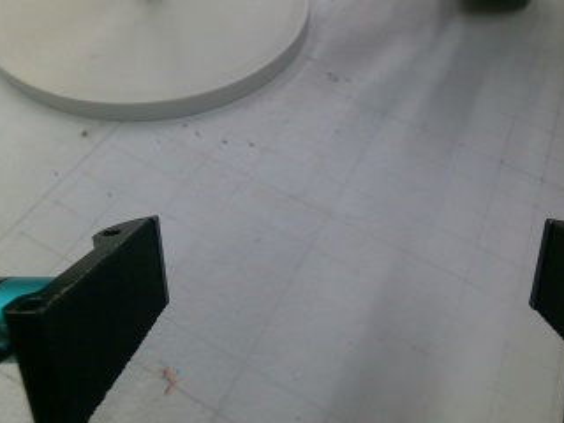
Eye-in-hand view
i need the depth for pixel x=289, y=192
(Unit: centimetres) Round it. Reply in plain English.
The z-distance from the camera to pixel x=289, y=192 is 20 centimeters.
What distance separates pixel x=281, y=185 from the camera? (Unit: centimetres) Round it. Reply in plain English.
In this image, the depth of pixel x=281, y=185 is roughly 20 centimeters.
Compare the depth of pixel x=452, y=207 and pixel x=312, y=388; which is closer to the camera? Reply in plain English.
Of pixel x=452, y=207 and pixel x=312, y=388, the camera is closer to pixel x=312, y=388.
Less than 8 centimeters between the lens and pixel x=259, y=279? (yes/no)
no
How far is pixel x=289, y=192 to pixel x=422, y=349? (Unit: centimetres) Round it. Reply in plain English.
In the real scene, pixel x=289, y=192 and pixel x=422, y=349 are separated by 10 centimeters, point to point.
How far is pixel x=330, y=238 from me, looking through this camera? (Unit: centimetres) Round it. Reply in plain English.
Looking through the camera, pixel x=330, y=238 is about 18 centimeters away.
